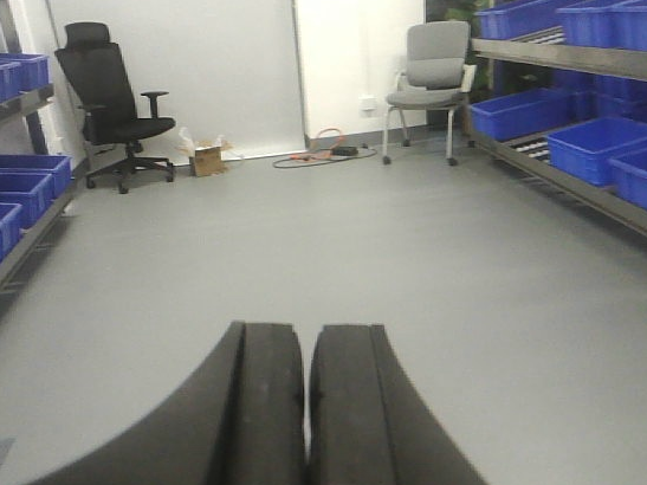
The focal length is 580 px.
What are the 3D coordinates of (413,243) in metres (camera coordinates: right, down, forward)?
(0.399, 0.002, 2.637)

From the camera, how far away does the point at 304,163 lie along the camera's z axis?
4088 mm

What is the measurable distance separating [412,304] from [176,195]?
2.012 metres

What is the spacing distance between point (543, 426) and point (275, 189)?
2344 millimetres

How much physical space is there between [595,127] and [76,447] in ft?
8.175

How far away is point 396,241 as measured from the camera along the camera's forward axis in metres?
2.665

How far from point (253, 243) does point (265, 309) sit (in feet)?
2.233

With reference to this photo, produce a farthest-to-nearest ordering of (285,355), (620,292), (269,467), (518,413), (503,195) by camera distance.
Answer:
(503,195)
(620,292)
(518,413)
(285,355)
(269,467)

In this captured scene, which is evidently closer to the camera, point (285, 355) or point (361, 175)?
point (285, 355)

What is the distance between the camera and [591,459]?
4.596ft

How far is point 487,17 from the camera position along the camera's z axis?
3.188 metres

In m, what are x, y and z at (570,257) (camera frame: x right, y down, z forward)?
(0.979, 0.057, 2.406)

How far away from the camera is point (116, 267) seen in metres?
2.615

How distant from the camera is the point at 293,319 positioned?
81.58 inches

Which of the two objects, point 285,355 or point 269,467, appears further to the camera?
point 285,355

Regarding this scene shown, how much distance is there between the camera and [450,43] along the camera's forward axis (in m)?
3.949

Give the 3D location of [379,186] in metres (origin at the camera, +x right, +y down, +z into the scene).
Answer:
(0.326, -0.332, 3.457)

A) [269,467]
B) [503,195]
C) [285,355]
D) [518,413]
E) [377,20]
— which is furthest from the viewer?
[377,20]

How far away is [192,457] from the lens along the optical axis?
0.075m

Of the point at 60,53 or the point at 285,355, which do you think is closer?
the point at 285,355

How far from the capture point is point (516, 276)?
89.56 inches

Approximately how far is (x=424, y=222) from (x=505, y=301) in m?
0.815

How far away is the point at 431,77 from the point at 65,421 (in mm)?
3217
